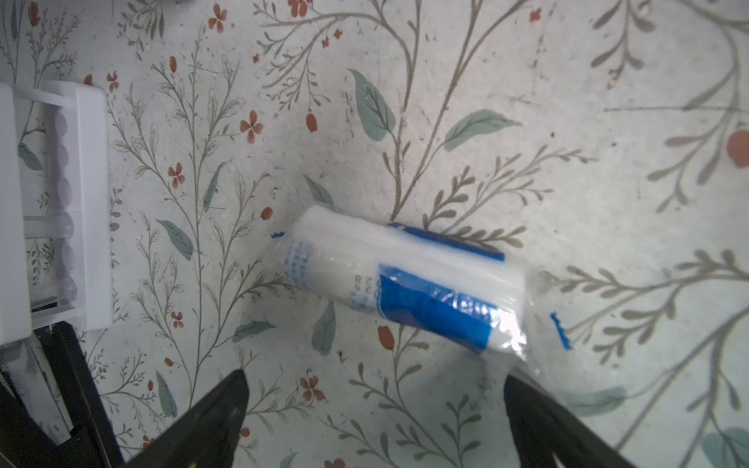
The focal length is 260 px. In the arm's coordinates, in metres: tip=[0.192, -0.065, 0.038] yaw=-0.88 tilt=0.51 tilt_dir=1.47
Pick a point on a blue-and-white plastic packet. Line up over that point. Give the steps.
Blue-and-white plastic packet: pixel (405, 283)
Going straight down, the gripper lands at: (396, 344)
Error right in the image ≈ 0.011 m
Error up in the image ≈ 0.037 m
Image right, in the arm's axes = (cos(yaw), sin(yaw)) = (cos(-0.88), sin(-0.88)) = (0.637, -0.771)
Image up, in the arm's axes = (-sin(yaw), cos(yaw)) = (0.771, 0.637)
Move = error right * image right + error up * image up = 0.011 * (0.637, -0.771) + 0.037 * (0.771, 0.637) = (0.036, 0.015) m
New position = tip + move = (0.192, -0.065) + (0.036, 0.015) = (0.228, -0.050) m
Length of the move = sqrt(0.036^2 + 0.015^2) = 0.039 m
Lined up to begin with (within 0.02 m)? 0.039 >= 0.02, so no
